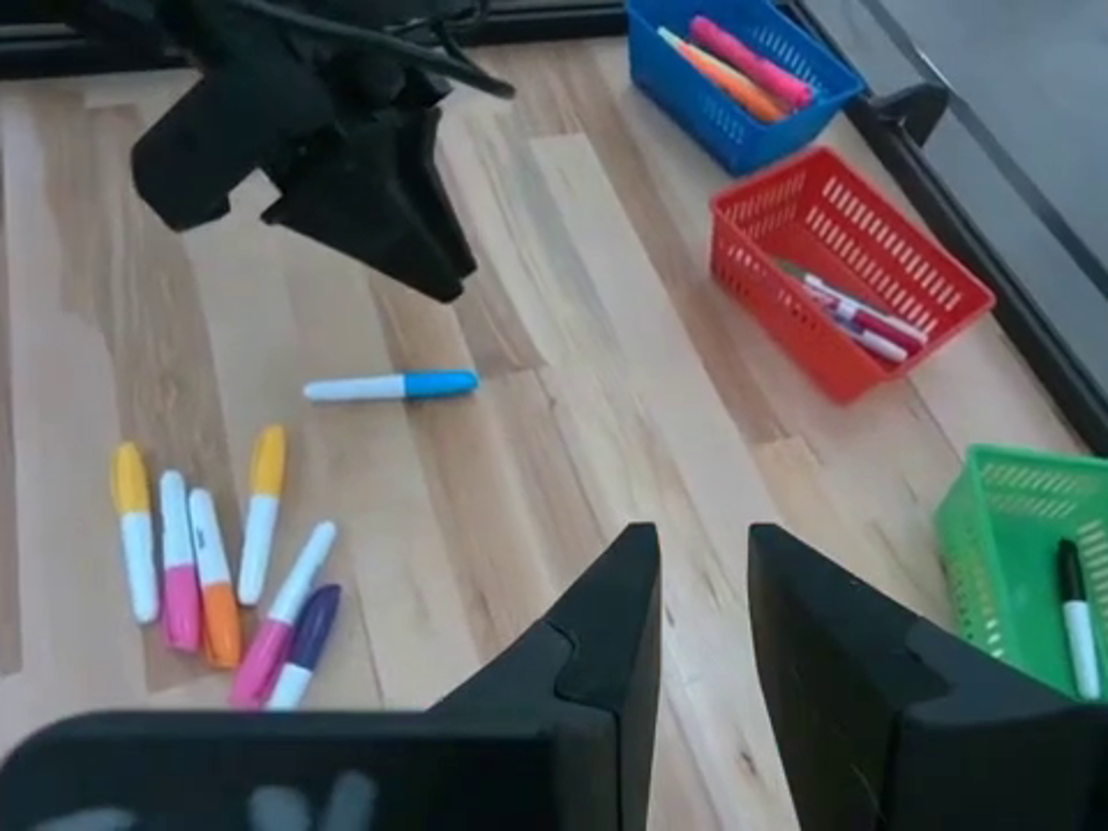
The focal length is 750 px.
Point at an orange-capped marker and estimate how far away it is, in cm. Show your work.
Location: (220, 601)
Endpoints: (207, 493), (225, 668)
Span in pixels = sqrt((225 - 207)^2 + (668 - 493)^2) = 176 px
True span: about 8.2 cm
Distance = focal length * true span / span in pixels = 750 * 8.2 / 176 = 34.9 cm
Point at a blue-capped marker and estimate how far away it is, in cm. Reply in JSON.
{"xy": [317, 615], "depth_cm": 33.0}
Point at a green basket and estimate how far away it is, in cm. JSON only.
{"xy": [1030, 497], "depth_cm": 42.1}
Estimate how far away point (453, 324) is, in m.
0.43
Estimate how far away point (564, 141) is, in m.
0.53
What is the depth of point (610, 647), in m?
0.07
